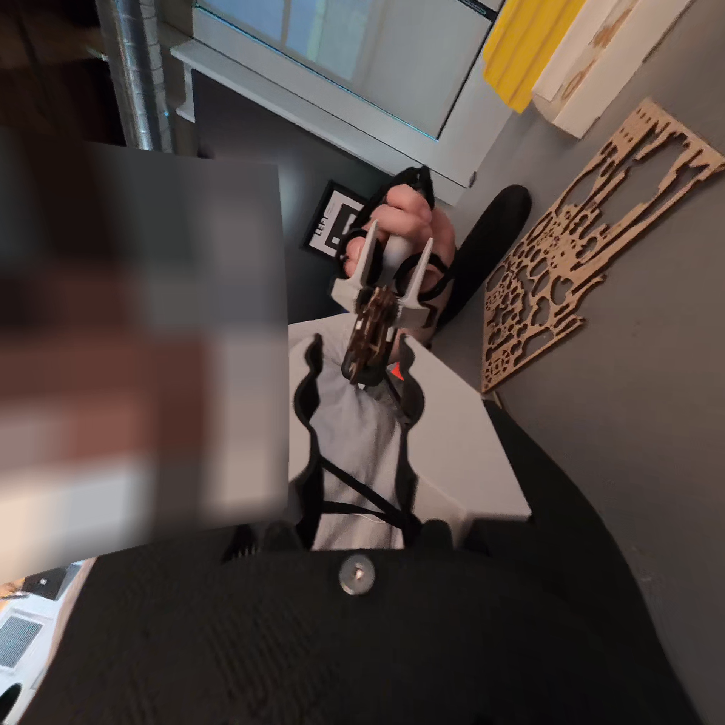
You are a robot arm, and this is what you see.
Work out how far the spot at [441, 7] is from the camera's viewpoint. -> Approximately 1953 mm.
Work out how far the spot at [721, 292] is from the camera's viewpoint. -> Approximately 128 mm.
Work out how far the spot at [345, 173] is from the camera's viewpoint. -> Approximately 1400 mm.
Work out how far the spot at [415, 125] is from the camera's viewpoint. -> Approximately 2439 mm.
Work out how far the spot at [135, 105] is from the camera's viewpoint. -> Approximately 2135 mm.
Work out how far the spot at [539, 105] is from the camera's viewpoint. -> Approximately 366 mm.
